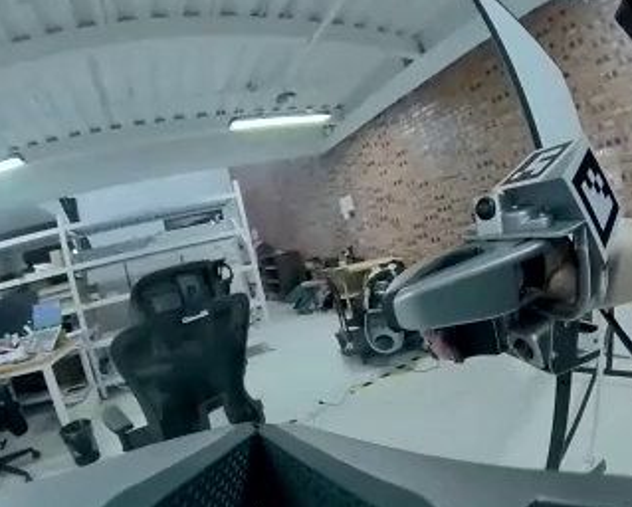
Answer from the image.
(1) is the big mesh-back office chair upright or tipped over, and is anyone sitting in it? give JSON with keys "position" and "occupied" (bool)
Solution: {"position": "upright", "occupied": false}
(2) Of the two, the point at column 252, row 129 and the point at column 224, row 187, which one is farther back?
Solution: the point at column 224, row 187
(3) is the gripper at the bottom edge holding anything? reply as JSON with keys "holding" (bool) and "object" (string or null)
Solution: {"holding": false, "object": null}
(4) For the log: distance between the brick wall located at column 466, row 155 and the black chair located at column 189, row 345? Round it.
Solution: 2.9 meters
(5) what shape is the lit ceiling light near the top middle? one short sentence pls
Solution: It's a long, thin straight bar.
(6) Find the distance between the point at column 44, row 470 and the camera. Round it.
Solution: 1.2 meters
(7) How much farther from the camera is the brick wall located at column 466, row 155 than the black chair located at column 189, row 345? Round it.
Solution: 1.9 meters
